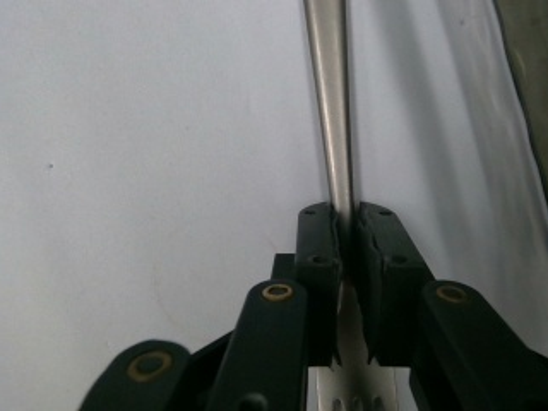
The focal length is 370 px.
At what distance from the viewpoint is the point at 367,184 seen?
97mm

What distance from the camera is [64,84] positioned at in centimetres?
11.1

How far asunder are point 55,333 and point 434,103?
130mm

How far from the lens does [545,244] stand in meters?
0.100

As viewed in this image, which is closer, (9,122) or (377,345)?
(377,345)

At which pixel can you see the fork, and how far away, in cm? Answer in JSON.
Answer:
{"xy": [331, 129], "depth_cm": 9.7}

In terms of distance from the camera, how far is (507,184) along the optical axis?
3.92 inches

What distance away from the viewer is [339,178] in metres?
0.094

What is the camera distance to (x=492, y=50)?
97mm

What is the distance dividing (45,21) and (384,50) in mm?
95

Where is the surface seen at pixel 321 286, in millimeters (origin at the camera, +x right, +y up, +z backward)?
(9, -16, -71)

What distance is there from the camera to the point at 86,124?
0.111m

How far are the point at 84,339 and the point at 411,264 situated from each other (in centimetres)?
10.1

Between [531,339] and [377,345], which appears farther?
[531,339]

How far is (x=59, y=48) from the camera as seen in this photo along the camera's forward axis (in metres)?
0.110

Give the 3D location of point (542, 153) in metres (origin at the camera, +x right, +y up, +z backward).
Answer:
(0.070, 0.014, -0.091)

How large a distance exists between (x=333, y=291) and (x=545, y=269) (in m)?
0.073
